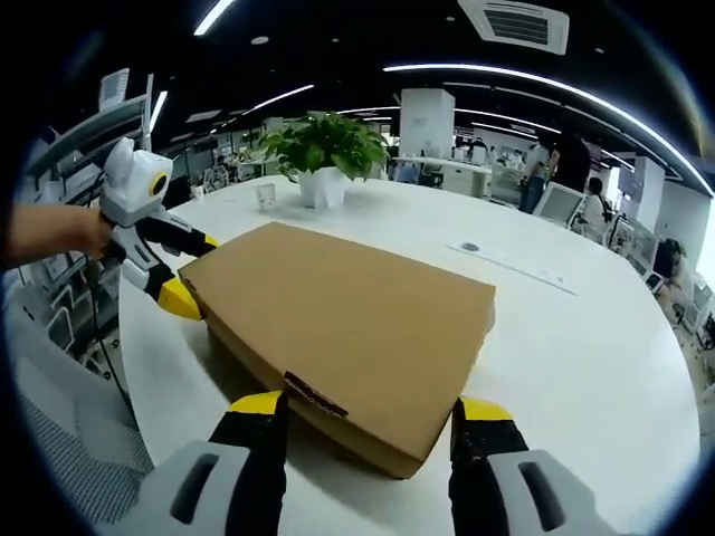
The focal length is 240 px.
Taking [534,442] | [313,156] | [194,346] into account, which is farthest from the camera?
[313,156]

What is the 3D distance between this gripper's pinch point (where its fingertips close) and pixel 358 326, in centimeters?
3.7

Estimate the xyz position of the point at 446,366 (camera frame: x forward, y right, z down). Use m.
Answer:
(0.110, 0.039, 0.040)

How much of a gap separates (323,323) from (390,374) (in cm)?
5.2

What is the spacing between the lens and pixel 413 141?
4.659 metres

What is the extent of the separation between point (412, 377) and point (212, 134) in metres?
7.378

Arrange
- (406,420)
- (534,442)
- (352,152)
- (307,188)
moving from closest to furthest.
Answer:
(406,420), (534,442), (352,152), (307,188)

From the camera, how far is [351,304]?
5.94 inches

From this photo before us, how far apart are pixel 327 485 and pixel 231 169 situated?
22.019 feet

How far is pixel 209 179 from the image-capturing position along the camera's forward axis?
423.9 cm

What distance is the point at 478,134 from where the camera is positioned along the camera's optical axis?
489.0 cm

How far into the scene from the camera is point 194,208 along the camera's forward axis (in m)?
0.892

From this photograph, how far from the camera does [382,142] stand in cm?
61.8

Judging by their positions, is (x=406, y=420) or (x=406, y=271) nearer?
(x=406, y=420)

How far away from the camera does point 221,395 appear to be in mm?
182

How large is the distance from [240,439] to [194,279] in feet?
0.610

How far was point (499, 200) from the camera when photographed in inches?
101.51

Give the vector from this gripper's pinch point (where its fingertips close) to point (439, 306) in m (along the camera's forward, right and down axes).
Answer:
(0.020, 0.035, -0.043)

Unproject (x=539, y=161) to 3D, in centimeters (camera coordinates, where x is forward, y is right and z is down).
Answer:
(183.7, 190.2, -140.4)

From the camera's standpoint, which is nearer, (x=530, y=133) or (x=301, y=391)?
(x=301, y=391)

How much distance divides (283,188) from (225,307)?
105.3 cm

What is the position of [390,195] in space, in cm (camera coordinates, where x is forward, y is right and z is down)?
(83.5, 8.3, -34.1)

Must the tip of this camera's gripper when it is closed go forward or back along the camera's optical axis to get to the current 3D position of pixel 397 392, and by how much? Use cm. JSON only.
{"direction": "back", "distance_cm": 2.9}

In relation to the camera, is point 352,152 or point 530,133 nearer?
point 352,152

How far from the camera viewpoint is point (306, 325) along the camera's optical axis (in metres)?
0.135

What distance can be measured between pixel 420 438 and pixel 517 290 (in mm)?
343

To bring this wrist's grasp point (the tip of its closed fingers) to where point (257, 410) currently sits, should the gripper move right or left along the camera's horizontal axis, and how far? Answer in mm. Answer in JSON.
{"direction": "left", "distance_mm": 59}
